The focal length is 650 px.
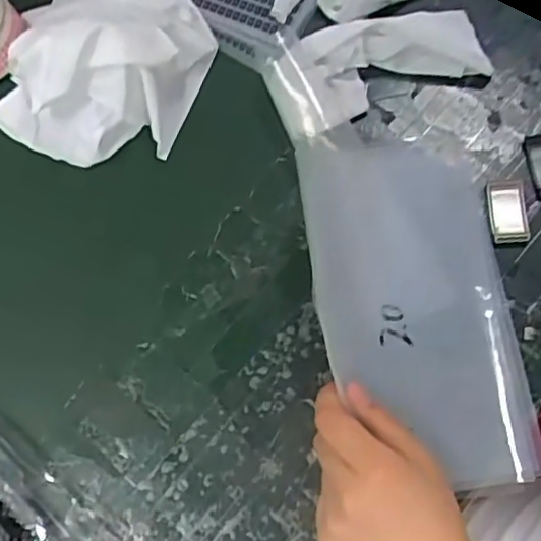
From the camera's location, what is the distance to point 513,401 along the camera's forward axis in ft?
1.35

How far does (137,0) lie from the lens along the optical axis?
508mm

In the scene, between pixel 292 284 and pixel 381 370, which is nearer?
pixel 381 370

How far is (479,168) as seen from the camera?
1.511 ft

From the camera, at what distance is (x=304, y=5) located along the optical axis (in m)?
0.51

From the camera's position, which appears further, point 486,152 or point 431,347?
point 486,152

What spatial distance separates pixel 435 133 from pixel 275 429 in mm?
239

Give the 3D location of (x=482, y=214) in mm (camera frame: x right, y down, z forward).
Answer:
(146, -39, 448)

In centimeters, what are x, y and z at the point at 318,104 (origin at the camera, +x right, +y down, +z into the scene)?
(3.5, -12.2, 48.1)

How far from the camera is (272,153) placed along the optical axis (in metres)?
0.48

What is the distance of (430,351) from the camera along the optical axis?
42.2 centimetres

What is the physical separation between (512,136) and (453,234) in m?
0.09

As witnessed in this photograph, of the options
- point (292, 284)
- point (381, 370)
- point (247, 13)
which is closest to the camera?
point (381, 370)

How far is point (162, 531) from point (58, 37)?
0.34 metres

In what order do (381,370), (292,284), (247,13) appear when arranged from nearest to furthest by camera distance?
1. (381,370)
2. (292,284)
3. (247,13)

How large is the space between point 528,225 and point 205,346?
0.24 m

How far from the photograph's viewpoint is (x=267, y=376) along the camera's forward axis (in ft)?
1.44

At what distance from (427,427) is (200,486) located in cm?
15.2

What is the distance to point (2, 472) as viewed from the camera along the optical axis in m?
0.42

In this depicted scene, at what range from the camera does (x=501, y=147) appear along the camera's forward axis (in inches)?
18.33

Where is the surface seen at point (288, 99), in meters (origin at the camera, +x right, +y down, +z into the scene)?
(0.013, -0.125, 0.478)

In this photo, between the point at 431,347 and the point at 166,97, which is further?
the point at 166,97

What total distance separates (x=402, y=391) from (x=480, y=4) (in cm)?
29.7
